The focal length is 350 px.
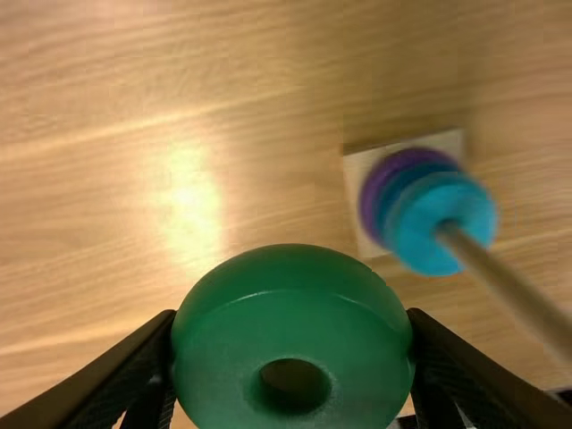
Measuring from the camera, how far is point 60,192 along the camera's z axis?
0.259 m

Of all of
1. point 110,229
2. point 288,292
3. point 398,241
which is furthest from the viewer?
point 110,229

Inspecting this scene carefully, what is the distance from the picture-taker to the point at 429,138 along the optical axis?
0.782 ft

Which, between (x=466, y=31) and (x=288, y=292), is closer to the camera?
(x=288, y=292)

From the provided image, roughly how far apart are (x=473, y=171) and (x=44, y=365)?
41.0cm

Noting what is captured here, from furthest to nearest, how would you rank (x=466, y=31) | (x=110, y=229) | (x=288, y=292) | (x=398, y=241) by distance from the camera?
(x=110, y=229), (x=466, y=31), (x=398, y=241), (x=288, y=292)

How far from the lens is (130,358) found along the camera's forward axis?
0.066 metres

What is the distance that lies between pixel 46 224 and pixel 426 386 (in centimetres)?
29.5

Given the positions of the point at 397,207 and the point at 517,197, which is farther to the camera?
the point at 517,197

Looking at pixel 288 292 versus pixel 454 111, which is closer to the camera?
pixel 288 292

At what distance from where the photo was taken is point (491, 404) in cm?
5.4

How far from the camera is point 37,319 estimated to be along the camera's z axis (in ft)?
0.986

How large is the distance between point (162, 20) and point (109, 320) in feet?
0.804

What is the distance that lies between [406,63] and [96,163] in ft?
0.751

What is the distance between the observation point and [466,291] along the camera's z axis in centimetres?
31.0

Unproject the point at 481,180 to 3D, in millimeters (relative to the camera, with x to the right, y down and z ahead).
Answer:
(150, -25, 271)

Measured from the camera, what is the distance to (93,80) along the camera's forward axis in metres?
0.231

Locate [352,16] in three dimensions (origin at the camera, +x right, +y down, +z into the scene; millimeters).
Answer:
(41, -127, 224)

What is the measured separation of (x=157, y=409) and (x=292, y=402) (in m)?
0.033

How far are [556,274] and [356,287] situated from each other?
324mm

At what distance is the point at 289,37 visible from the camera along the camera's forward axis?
0.227 m

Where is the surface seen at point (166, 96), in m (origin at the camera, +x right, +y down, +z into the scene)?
(-0.083, -0.079, 0.237)

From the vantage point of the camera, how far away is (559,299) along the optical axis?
31.9cm
